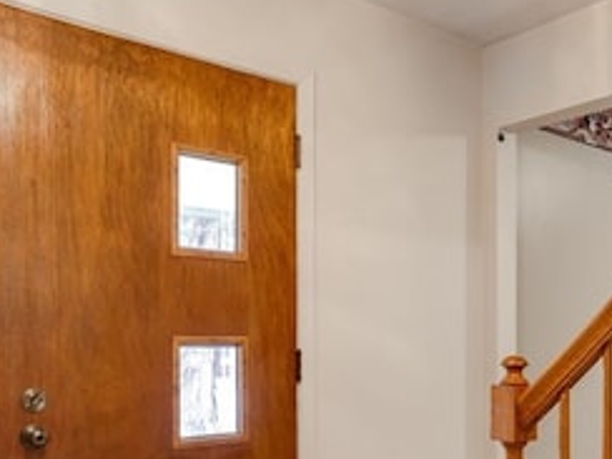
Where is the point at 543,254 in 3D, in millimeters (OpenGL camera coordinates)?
(1151, -112, -3322)

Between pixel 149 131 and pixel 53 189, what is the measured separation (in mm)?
322

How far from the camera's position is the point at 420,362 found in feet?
9.00

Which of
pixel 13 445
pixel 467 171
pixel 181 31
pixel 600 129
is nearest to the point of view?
pixel 13 445

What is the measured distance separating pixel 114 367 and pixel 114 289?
222 millimetres

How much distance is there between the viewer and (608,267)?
11.8 ft

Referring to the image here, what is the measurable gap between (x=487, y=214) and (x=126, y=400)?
1.58 metres

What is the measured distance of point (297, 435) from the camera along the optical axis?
2.44 meters

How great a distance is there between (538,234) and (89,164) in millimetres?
2004

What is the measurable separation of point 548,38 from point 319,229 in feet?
3.93

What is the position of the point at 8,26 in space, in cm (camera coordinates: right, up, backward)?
(-72, 50, -220)

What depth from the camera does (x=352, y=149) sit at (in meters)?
2.70

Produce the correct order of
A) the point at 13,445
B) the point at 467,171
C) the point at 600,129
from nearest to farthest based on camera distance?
the point at 13,445
the point at 467,171
the point at 600,129

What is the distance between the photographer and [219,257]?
239 centimetres

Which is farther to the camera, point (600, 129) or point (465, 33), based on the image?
point (600, 129)

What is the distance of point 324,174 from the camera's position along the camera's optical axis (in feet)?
8.59

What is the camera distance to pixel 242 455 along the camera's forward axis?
7.69 feet

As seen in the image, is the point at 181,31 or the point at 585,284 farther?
the point at 585,284

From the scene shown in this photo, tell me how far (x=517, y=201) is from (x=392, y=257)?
2.58ft

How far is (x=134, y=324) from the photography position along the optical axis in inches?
88.0

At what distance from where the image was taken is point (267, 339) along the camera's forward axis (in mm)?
2435

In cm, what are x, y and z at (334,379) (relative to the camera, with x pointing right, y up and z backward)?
(11, -54, -254)

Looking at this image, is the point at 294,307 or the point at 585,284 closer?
the point at 294,307
